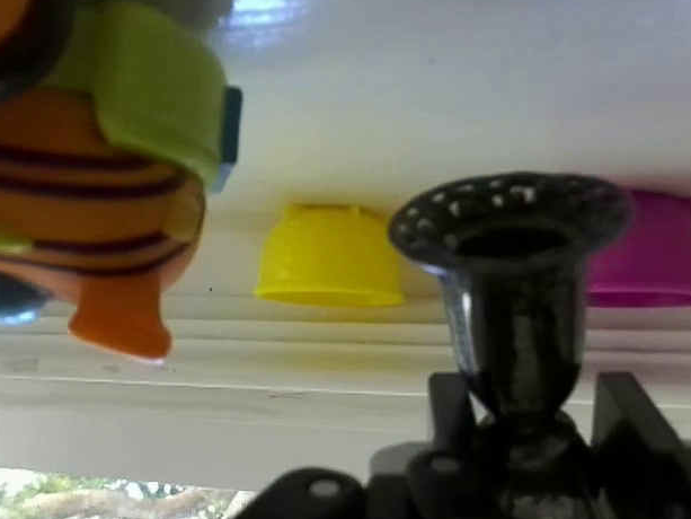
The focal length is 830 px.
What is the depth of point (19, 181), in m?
0.126
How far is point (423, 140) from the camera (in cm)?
23.3
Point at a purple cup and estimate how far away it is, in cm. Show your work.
Position in the image: (650, 273)
Edges: (653, 193), (653, 307)
Size in pixels = 307 - 193 = 114 px
Actual size ~ 3.9 cm
Depth = focal length * actual size / size in pixels = 830 * 3.9 / 114 = 28.4 cm
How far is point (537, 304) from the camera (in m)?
0.169
